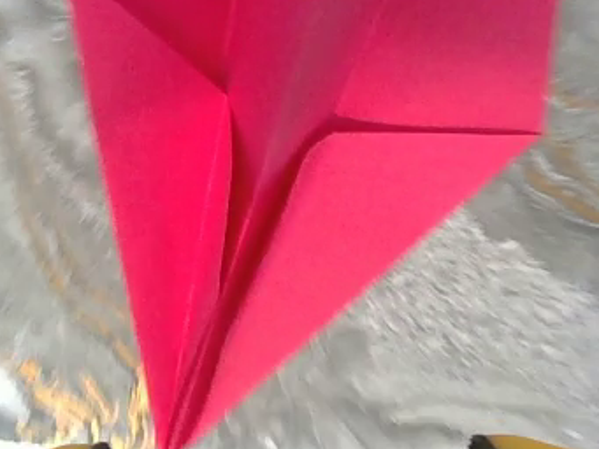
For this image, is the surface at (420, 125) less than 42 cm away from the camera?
yep

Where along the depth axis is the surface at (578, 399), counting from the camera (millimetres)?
The depth is 191 mm.

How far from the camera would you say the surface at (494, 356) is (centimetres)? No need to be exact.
I'd estimate 19 cm.

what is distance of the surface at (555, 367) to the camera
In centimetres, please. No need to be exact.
The camera is 19 cm from the surface at (555, 367).

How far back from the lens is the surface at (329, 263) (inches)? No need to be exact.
7 in or so.

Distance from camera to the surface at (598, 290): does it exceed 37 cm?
nope

